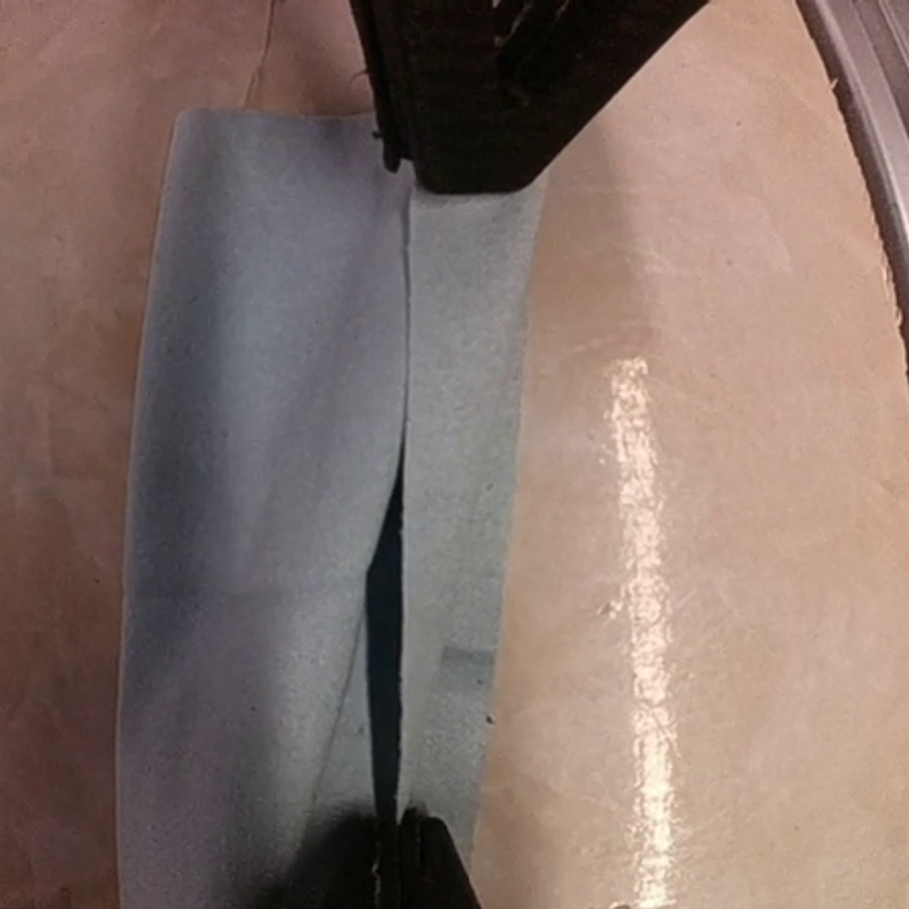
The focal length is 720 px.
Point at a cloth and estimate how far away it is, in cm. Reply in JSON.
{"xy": [335, 327], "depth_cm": 9.8}
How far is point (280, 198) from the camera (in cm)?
10.2
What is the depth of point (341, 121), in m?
0.104
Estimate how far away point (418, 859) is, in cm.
8.0
